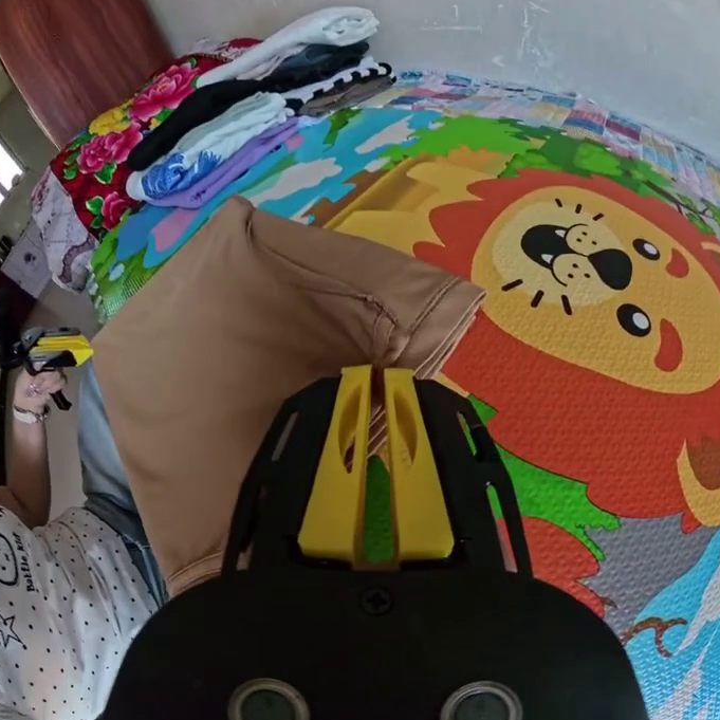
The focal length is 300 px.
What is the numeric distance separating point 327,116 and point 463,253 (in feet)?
2.465

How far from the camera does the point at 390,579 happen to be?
0.152 ft

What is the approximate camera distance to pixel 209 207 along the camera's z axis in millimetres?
607

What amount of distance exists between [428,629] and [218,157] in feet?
2.739

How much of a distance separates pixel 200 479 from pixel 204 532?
0.052 metres

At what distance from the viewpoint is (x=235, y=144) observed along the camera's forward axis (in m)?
0.592

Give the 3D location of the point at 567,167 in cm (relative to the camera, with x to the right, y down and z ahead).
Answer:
(34.4, -33.2, 36.7)

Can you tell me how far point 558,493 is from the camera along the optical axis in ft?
0.597

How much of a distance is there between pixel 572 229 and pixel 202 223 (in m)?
0.689

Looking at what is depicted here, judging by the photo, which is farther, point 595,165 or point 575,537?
point 595,165

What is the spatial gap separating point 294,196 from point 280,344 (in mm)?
353

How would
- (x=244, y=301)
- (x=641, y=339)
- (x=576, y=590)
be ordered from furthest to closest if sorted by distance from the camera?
(x=244, y=301) > (x=641, y=339) > (x=576, y=590)

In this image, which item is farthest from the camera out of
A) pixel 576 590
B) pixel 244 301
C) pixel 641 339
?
pixel 244 301

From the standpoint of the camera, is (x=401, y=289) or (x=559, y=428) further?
(x=401, y=289)

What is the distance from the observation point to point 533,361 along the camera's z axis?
0.238 metres

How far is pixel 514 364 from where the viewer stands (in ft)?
0.795

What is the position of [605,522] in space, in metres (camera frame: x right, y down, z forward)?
(0.187, 0.123, 0.157)

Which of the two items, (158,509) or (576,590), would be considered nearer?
(576,590)

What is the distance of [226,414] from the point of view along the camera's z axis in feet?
0.922

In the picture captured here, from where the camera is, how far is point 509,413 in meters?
0.224

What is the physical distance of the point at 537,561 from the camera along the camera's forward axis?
0.160m

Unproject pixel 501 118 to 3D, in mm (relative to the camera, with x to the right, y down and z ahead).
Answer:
(317, -562, 507)

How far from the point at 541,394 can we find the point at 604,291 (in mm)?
151
